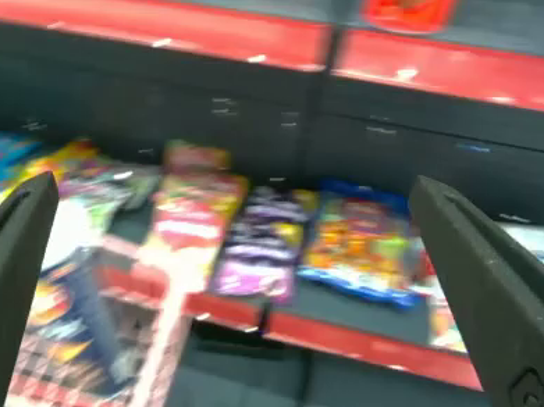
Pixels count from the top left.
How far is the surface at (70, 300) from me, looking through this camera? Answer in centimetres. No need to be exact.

Depth: 34 cm.

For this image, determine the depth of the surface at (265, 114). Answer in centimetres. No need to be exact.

The camera is 80 cm from the surface at (265, 114).

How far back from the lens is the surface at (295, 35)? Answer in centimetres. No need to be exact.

It's 41 cm away.

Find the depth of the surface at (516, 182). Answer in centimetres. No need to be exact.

Somewhere near 84 cm.

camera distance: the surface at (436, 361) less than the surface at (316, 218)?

Yes.

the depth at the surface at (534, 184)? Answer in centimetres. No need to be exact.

It's about 84 cm away.

